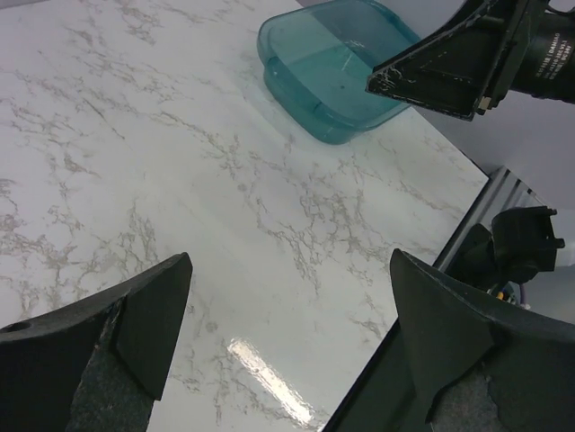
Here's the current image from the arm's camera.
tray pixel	(305, 99)
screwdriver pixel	No screwdriver visible
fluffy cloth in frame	No
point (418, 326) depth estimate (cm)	12
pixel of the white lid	Not found
